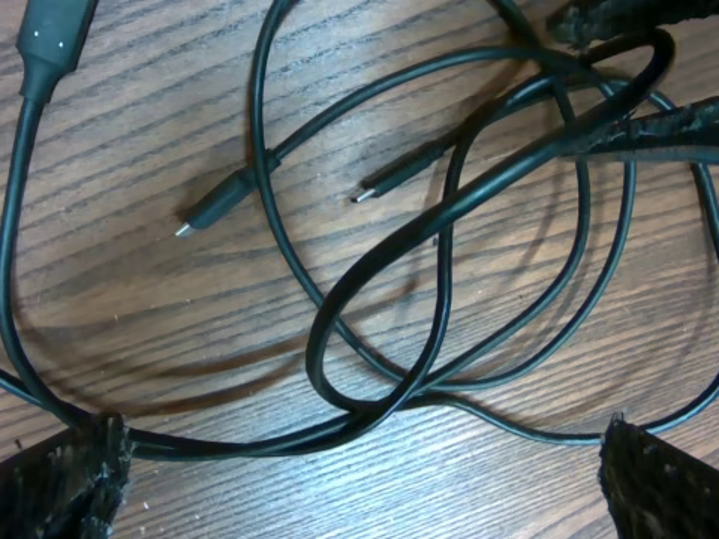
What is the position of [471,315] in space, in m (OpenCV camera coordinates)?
(0.044, 0.018, 0.191)

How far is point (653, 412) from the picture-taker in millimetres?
219

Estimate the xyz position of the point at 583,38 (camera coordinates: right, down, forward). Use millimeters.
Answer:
(79, -82, 169)

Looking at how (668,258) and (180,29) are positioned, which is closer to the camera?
(180,29)

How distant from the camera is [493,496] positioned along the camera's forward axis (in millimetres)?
213

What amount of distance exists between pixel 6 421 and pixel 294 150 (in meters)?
0.14

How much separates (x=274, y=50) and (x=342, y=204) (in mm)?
54

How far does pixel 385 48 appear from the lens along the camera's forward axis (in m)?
0.16

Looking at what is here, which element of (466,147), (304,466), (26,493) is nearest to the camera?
(26,493)

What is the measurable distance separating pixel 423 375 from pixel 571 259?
7.5 centimetres

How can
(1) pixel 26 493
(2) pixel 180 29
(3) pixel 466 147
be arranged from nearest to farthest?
(1) pixel 26 493 → (2) pixel 180 29 → (3) pixel 466 147

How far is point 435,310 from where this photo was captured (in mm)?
182

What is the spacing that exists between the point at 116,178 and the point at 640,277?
20.4 cm

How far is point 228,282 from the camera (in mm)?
171

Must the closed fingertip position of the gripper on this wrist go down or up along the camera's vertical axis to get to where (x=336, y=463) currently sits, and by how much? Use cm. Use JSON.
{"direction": "down", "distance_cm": 4.4}

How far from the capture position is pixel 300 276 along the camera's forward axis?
0.562 ft

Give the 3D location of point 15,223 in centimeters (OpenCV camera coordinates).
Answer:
(-10.8, -1.4, 15.4)

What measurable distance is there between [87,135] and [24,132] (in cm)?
1.7

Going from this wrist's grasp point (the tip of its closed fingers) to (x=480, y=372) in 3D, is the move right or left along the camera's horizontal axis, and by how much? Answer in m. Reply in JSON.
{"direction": "right", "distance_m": 0.048}

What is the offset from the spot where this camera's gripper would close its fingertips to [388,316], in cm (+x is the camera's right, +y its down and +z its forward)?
(0.9, -1.6, 9.0)

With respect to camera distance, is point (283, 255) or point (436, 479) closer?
point (283, 255)

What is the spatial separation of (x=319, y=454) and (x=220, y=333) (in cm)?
6.4

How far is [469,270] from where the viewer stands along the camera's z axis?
18.7cm

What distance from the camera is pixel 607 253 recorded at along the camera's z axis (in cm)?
19.6

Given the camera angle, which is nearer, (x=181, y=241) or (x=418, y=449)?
(x=181, y=241)

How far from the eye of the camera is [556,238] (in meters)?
0.19

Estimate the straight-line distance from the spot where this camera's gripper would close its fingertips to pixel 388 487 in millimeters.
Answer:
122
